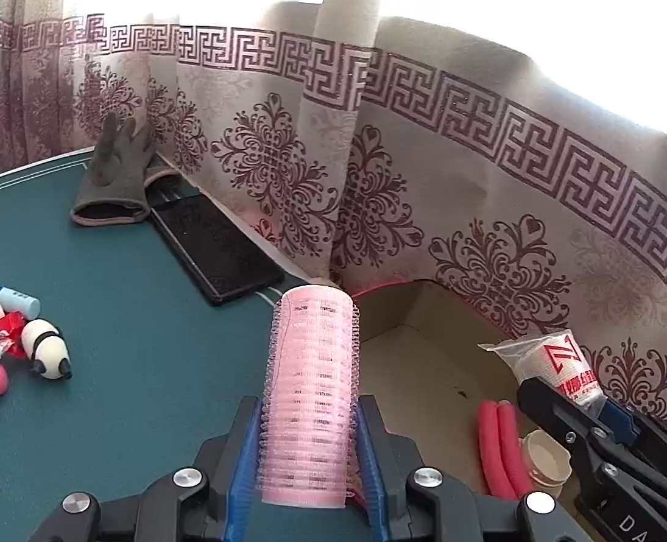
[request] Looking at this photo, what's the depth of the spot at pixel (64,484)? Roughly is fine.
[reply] about 15 centimeters
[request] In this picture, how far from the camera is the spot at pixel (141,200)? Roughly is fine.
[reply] about 37 centimeters
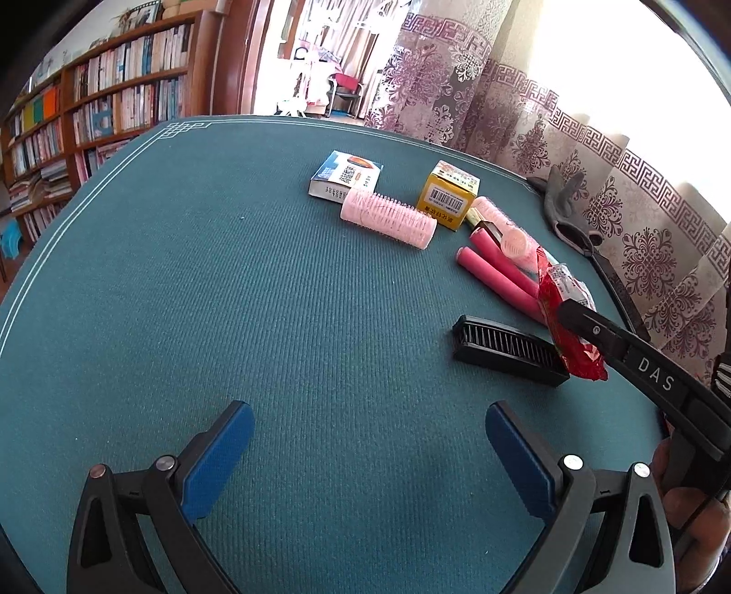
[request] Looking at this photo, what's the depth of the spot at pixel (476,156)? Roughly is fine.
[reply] about 49 centimeters
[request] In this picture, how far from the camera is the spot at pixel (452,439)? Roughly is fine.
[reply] about 13 centimeters
